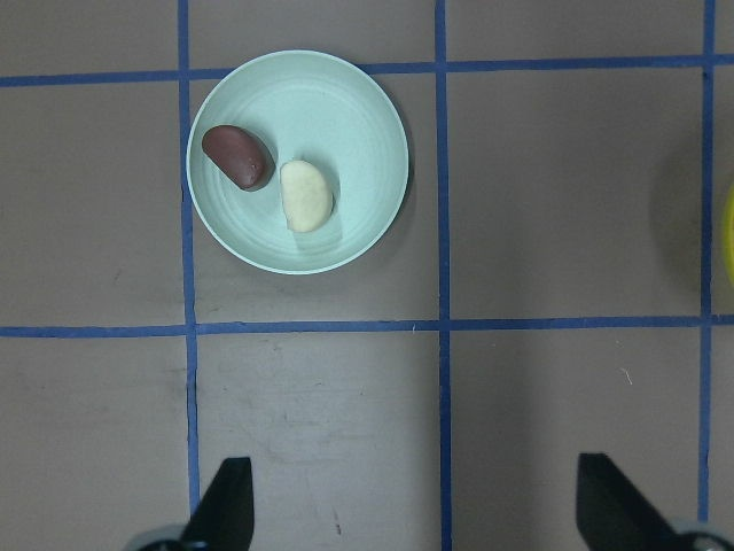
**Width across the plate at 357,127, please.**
20.2 centimeters

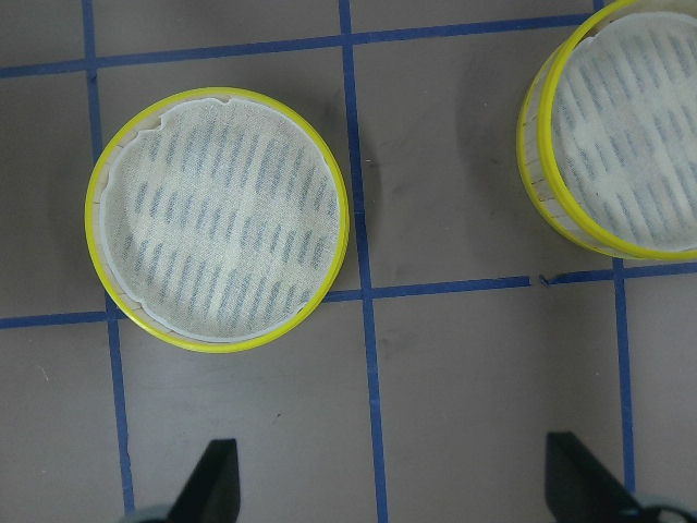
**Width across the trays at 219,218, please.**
21.7 centimeters

